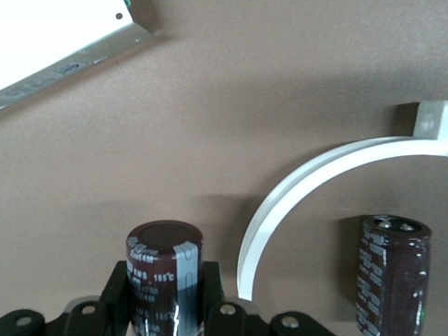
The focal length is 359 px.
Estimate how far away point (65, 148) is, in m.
0.207
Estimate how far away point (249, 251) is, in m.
0.180
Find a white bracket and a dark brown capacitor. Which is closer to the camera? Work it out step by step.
White bracket: pixel (313, 175), depth ≈ 16.9 cm
Dark brown capacitor: pixel (164, 290), depth ≈ 12.6 cm
Comparison: 12.6 < 16.9
Closer to the camera: dark brown capacitor
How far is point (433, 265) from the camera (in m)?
0.196
